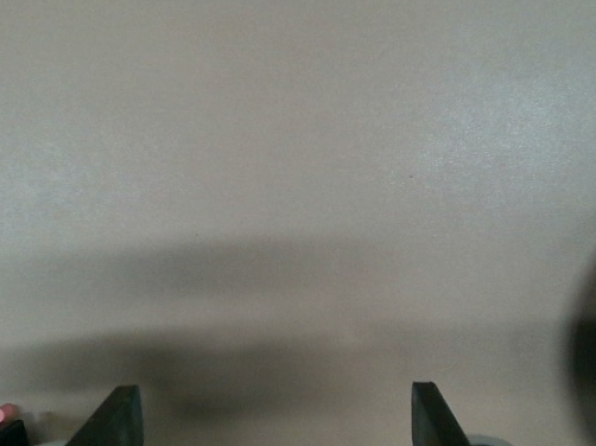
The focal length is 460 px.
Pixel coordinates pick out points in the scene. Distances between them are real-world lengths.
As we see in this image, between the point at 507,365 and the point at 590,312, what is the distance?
0.175ft

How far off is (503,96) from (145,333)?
0.812ft

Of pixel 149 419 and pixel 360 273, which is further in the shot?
pixel 149 419

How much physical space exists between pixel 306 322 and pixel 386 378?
0.184 ft

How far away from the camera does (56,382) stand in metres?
0.288

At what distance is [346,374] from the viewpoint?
26.5 cm

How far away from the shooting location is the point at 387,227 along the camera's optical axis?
0.845ft

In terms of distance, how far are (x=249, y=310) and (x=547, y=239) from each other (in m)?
0.172

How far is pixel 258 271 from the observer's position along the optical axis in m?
0.268

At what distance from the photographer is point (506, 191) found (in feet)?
0.816

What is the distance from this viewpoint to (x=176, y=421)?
27.9 cm

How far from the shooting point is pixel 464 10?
24.7cm

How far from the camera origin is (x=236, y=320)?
10.68 inches

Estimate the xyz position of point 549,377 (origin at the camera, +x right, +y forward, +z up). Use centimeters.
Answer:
(13.9, 25.0, -8.6)

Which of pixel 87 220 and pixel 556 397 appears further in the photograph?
pixel 87 220

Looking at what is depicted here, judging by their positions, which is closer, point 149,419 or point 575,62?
point 575,62

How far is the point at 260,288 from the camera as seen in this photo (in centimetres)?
26.8

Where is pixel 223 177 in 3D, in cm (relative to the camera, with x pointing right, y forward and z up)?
(-4.3, 26.8, 2.6)

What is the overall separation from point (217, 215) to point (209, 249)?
21 mm

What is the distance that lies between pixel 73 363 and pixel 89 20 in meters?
0.208

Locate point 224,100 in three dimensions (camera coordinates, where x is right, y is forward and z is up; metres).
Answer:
(-0.042, 0.265, 0.071)
